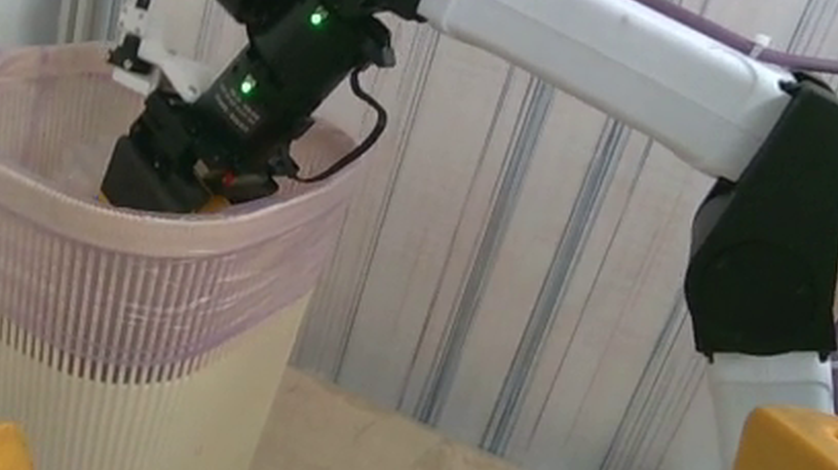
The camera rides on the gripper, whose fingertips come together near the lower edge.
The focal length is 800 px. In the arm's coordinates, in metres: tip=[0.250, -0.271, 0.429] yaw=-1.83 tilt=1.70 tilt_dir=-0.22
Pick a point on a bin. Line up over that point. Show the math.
Bin: at (128, 335)
Spot straight below the gripper: below the image
Offset right in the image ≈ -0.086 m
Offset up in the image ≈ 0.273 m
Image right, in the arm's axes = (cos(yaw), sin(yaw)) = (cos(-1.83), sin(-1.83)) = (-0.256, -0.967)
Image up, in the arm's axes = (-sin(yaw), cos(yaw)) = (0.967, -0.256)
Move = offset right × image right + offset up × image up = -0.086 × (-0.256, -0.967) + 0.273 × (0.967, -0.256) = (0.286, 0.013) m
New position = tip + move = (0.250, -0.271) + (0.286, 0.013) = (0.536, -0.258) m
Length of the move = √(0.286² + 0.013²) = 0.286 m
Lined up to begin with (within 0.02 m)? 0.286 ≥ 0.02, so no
